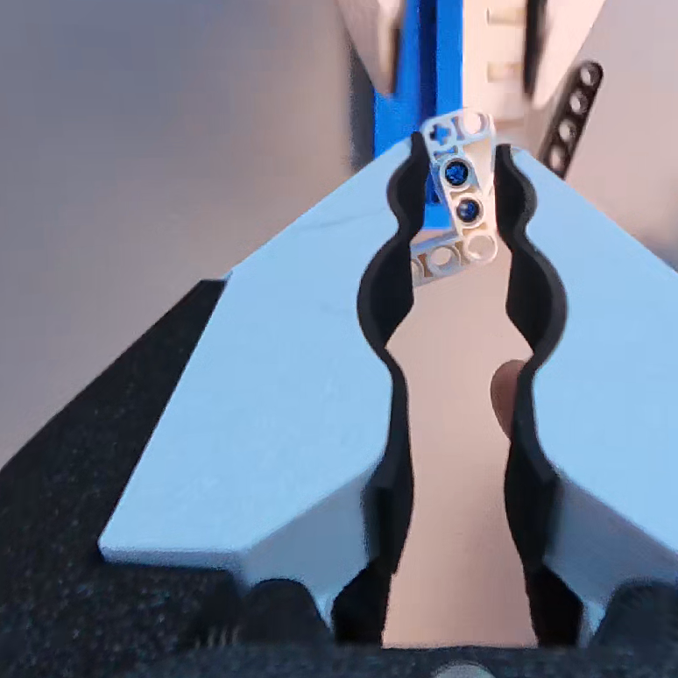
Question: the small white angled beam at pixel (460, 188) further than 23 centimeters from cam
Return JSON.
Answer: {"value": false}

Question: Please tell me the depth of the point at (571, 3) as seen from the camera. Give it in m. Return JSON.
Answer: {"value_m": 0.125}

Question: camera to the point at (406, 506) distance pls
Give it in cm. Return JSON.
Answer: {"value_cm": 19.0}

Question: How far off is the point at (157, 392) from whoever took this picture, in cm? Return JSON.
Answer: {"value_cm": 8.6}

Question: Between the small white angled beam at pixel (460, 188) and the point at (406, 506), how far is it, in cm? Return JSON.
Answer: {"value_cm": 8.8}

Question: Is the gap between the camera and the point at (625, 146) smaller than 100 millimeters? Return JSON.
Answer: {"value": false}

